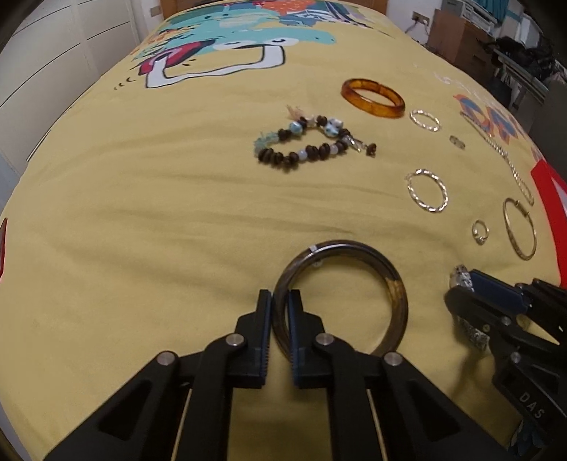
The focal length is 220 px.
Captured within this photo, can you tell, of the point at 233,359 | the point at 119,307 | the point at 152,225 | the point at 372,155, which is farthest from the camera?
the point at 372,155

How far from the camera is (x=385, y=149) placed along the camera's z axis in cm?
16.8

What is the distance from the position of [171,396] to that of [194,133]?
195 mm

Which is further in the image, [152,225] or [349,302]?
[152,225]

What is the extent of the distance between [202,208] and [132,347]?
101mm

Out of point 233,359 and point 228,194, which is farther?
point 228,194

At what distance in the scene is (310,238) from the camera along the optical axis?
13.0 centimetres

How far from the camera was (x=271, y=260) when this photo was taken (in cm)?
12.4

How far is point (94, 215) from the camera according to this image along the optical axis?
0.14 metres

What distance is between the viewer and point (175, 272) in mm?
121

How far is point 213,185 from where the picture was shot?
14.9 cm

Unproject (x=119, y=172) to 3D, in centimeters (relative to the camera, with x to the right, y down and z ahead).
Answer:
(-15.1, -5.5, 16.2)

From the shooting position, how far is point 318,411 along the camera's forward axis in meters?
0.09

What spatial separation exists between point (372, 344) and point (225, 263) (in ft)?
0.31

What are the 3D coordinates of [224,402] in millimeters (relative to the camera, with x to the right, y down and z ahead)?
(-17, 49, 49)

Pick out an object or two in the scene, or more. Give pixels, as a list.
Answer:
- dark horn-coloured bangle (396,302)
- red tray (553,210)

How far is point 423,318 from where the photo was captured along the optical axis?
4.14 inches

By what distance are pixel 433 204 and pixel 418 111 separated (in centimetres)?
14.3
